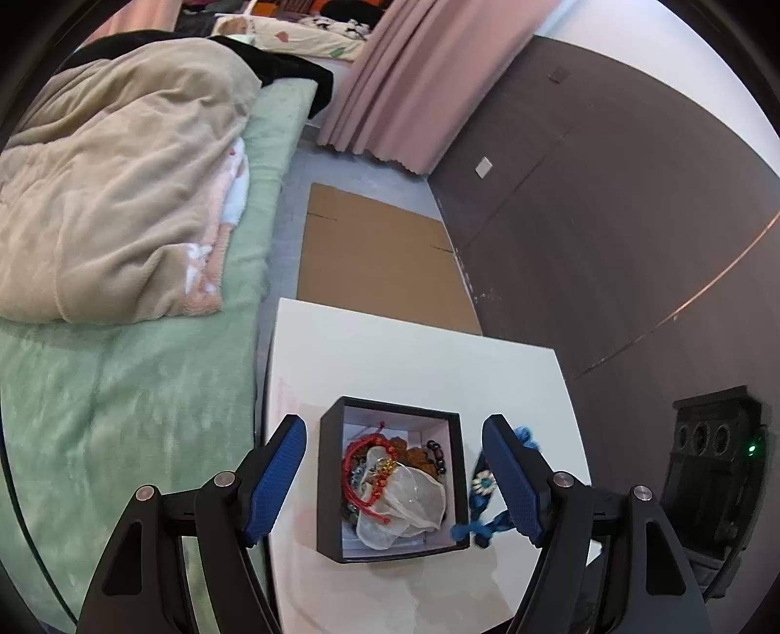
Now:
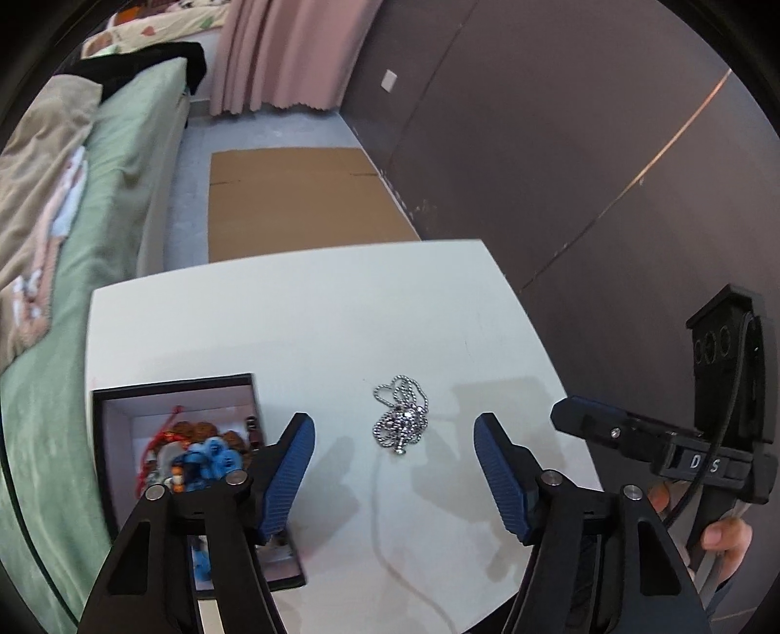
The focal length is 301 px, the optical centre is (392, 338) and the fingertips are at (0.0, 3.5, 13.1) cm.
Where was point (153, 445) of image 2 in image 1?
[362, 445]
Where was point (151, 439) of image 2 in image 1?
[356, 440]
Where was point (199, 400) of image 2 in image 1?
[396, 421]
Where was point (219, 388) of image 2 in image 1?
[421, 417]
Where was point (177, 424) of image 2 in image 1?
[373, 434]
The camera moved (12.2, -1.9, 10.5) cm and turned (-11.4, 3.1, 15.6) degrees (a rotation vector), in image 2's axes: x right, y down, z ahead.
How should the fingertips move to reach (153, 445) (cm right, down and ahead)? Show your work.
Match in image 1: (362, 445)
Lens distortion: too large to triangulate
Estimated depth ≈ 13.0 cm
Right of the camera ≈ -14.4 cm
Down from the camera ≈ 6.4 cm
From the fingertips = (right, down, depth) - fingertips = (-14.4, 6.4, 13.0) - (0.0, 3.5, 13.1) = (-14.4, 2.9, -0.1) cm
Between the fingers? no
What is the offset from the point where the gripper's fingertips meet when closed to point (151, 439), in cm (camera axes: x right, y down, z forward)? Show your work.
Match in image 1: (356, 440)
Lens distortion: too large to triangulate
Estimated depth ≈ 14.4 cm
Right of the camera ≈ -16.0 cm
Down from the camera ≈ 6.7 cm
From the fingertips = (right, down, depth) - fingertips = (-16.0, 6.7, 14.4) - (0.0, 3.5, 13.1) = (-16.0, 3.2, 1.3) cm
Between the fingers? no
